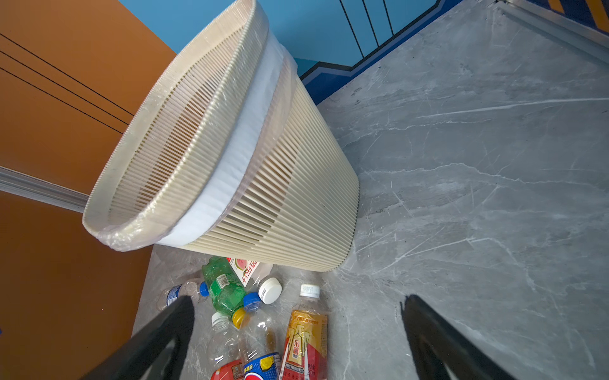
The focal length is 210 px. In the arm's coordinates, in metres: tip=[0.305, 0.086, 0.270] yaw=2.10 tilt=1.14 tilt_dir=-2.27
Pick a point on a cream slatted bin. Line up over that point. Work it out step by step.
Cream slatted bin: pixel (229, 176)
Going straight down, the gripper lands at: (412, 318)
Offset right in the picture ≈ -0.052 m
Offset up in the picture ≈ 0.080 m
Picture right, in the arm's axes = (cos(yaw), sin(yaw)) = (cos(2.10), sin(2.10)) = (-0.505, 0.863)
Picture up, in the arm's axes = (-sin(yaw), cos(yaw)) = (-0.863, -0.505)
Move = offset right × picture right + offset up × picture up = -0.052 × (-0.505, 0.863) + 0.080 × (-0.863, -0.505) = (-0.043, -0.085) m
New position = tip + move = (0.305, 0.086) + (-0.043, -0.085) = (0.262, 0.001) m
Distance to move = √((-0.043)² + (-0.085)²) = 0.095 m
Already lined up (within 0.02 m)? 0.095 ≥ 0.02, so no
